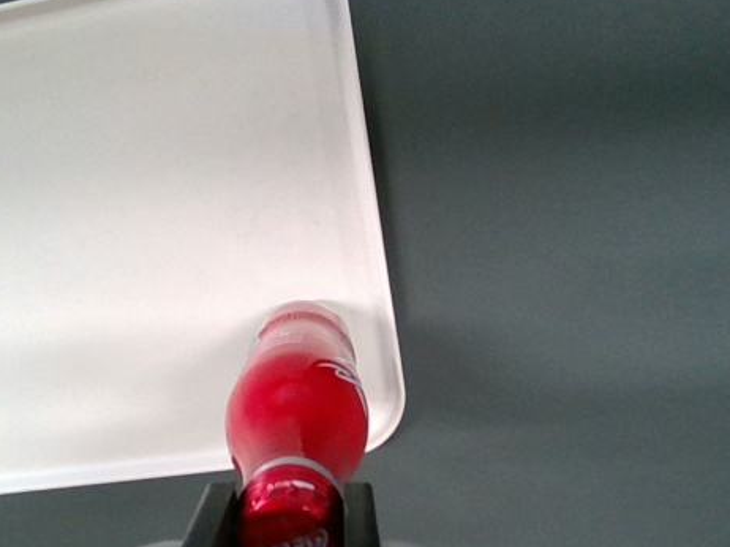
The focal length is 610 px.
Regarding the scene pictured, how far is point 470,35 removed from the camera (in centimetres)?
31.0

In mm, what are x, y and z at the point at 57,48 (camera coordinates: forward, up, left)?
(310, 117, 160)

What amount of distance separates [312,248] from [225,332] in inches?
2.55

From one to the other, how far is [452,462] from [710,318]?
0.150 meters

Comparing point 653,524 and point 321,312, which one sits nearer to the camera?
point 321,312

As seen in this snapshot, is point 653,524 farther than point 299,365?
Yes

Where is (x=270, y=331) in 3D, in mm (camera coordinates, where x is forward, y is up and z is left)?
(253, -24, 40)

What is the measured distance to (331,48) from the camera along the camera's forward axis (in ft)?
1.015

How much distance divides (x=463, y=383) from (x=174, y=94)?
21.2cm

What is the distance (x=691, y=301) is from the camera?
318 mm

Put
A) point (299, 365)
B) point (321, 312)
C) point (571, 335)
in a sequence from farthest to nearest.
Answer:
point (571, 335)
point (321, 312)
point (299, 365)

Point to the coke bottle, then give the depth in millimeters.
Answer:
(299,410), 174 millimeters

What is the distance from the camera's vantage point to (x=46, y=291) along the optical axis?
0.320m

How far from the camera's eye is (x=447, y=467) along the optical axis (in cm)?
32.5

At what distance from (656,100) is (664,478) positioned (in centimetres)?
19.3

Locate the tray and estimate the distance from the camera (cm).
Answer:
(46, 212), 31.7 cm

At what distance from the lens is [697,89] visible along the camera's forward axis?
0.311 m

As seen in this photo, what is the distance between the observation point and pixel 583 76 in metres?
0.312

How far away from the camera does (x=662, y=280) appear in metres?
0.318
